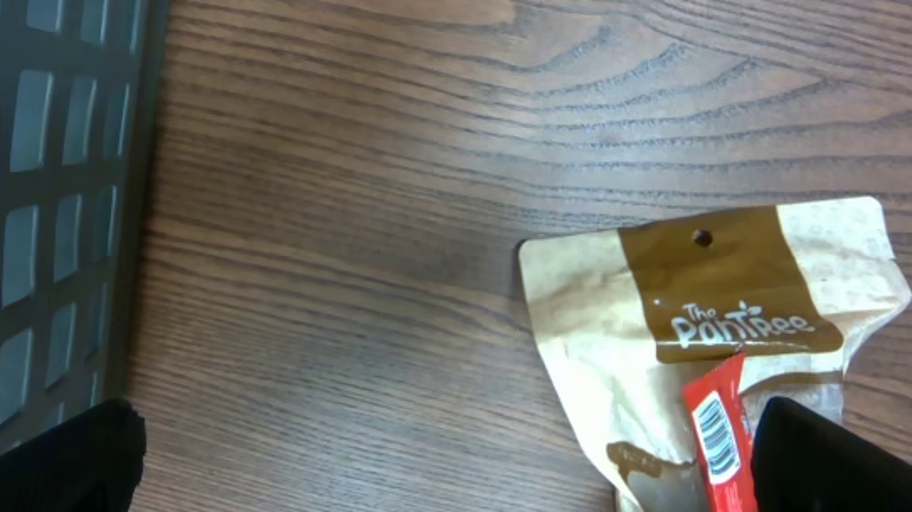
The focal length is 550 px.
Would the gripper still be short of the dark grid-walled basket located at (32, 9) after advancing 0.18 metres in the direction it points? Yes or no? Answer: No
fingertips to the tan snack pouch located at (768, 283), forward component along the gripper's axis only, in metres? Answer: 0.124 metres
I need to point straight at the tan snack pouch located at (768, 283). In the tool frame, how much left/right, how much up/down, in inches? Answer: 5.5 inches right, 1.7 inches down
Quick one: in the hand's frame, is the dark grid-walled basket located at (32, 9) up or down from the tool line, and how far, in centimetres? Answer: 6.4 centimetres up
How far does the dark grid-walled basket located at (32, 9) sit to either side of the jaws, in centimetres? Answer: 10.1 centimetres left
